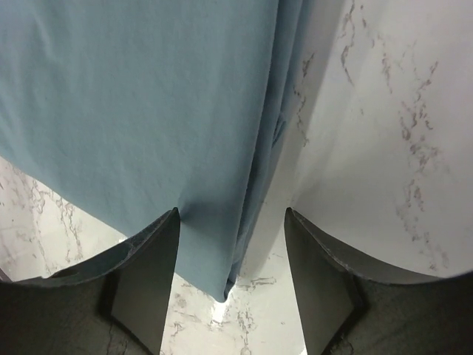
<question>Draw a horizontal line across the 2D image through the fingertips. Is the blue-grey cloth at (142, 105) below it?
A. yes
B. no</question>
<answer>B</answer>
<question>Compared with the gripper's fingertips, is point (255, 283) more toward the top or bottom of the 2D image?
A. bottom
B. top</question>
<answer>A</answer>
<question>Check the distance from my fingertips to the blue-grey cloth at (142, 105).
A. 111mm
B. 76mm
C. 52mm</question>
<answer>B</answer>
